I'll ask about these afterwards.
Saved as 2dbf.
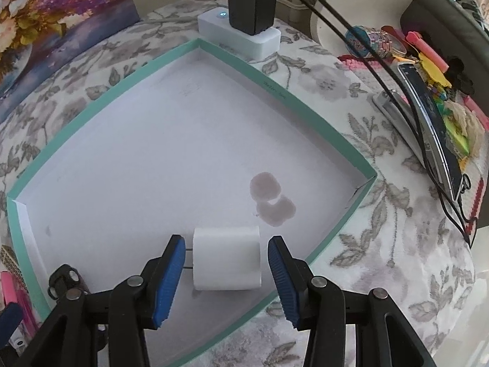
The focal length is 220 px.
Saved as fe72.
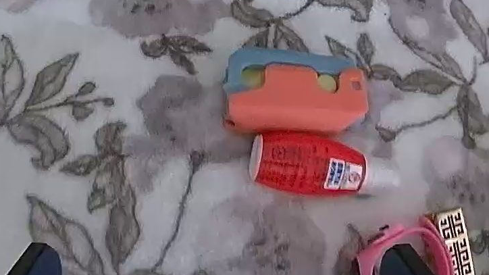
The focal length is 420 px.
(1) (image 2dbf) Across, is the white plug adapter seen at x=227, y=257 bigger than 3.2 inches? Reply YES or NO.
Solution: NO
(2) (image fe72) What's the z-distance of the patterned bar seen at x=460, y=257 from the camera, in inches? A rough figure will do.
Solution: Measured from the camera, the patterned bar seen at x=460, y=257 is 7 inches away.
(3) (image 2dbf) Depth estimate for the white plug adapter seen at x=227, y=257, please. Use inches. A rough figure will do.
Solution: The white plug adapter seen at x=227, y=257 appears at a camera distance of 5 inches.
